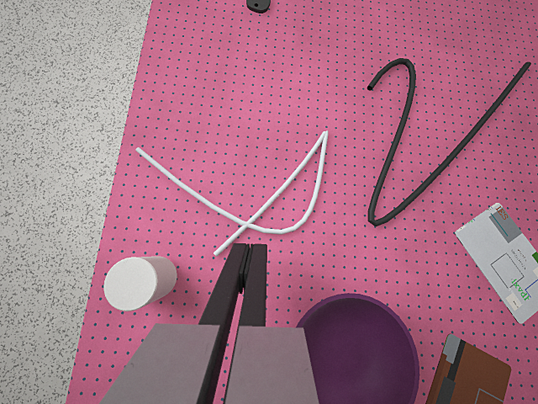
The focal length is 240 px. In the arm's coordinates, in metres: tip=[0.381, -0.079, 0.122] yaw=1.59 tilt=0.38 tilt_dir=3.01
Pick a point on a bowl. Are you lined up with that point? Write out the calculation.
Bowl: at (360, 352)
Where the gripper would land: (250, 251)
Gap right in the image ≈ 0.084 m
Gap up in the image ≈ -0.071 m
Image right, in the arm's axes = (cos(yaw), sin(yaw)) = (cos(1.59), sin(1.59)) = (-0.019, 1.000)
Image up, in the arm's axes = (-sin(yaw), cos(yaw)) = (-1.000, -0.019)
Move = gap right * image right + gap up * image up = 0.084 * (-0.019, 1.000) + (-0.071) * (-1.000, -0.019) = (0.069, 0.085) m
Goal = tip + move = (0.381, -0.079) + (0.069, 0.085) = (0.450, 0.006) m
Length of the move = sqrt(0.069^2 + 0.085^2) = 0.109 m
Lined up (within 0.02 m)? 0.109 >= 0.02, so no
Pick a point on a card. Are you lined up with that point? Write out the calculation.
Card: at (503, 259)
Where the gripper would land: (250, 251)
Gap right in the image ≈ 0.213 m
Gap up in the image ≈ 0.000 m
Image right, in the arm's axes = (cos(yaw), sin(yaw)) = (cos(1.59), sin(1.59)) = (-0.019, 1.000)
Image up, in the arm's axes = (-sin(yaw), cos(yaw)) = (-1.000, -0.019)
Move = gap right * image right + gap up * image up = 0.213 * (-0.019, 1.000) + 0.000 * (-1.000, -0.019) = (-0.004, 0.213) m
Goal = tip + move = (0.381, -0.079) + (-0.004, 0.213) = (0.377, 0.134) m
Length of the move = sqrt((-0.004)^2 + 0.213^2) = 0.213 m
Lined up (within 0.02 m)? 0.213 >= 0.02, so no
